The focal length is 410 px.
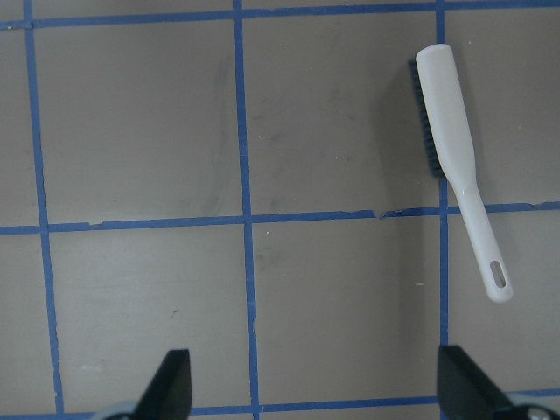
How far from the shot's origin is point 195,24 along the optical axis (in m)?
0.467

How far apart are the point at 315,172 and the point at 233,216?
0.111 meters

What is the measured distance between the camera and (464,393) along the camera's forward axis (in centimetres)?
12.4

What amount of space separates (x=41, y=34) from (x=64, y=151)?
0.136 m

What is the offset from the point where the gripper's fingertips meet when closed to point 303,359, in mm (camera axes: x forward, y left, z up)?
(344, -15, -126)

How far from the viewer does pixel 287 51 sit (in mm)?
471

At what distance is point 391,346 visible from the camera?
50.4 centimetres

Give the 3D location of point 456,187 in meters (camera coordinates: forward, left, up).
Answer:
(0.436, -0.188, 0.025)

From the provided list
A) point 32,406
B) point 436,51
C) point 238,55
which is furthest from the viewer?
point 32,406

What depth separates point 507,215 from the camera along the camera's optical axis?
491 millimetres

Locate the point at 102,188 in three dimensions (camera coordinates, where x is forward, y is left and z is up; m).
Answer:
(0.483, 0.212, 0.027)

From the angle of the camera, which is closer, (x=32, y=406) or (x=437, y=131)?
(x=437, y=131)

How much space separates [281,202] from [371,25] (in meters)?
0.230

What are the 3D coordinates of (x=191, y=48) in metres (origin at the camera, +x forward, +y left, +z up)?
(0.470, 0.104, 0.188)

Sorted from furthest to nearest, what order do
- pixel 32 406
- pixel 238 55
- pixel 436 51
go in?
1. pixel 32 406
2. pixel 238 55
3. pixel 436 51

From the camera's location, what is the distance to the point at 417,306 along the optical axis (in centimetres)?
50.0

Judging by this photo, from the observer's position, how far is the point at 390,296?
0.499m

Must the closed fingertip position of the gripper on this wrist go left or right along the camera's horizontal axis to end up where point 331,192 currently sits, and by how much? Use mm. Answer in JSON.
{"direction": "right", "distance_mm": 48}

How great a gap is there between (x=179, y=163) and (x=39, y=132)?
0.549ft

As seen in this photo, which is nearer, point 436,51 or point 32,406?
point 436,51

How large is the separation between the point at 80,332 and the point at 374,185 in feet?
1.313

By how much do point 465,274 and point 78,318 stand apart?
476mm

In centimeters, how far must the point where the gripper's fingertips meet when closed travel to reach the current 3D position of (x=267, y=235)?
33.2

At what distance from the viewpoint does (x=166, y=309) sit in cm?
49.7

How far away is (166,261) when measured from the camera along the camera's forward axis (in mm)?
491

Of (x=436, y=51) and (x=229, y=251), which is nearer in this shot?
(x=436, y=51)

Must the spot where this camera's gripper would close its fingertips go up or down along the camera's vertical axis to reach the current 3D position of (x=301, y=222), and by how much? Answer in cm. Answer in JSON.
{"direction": "up", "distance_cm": 4.4}
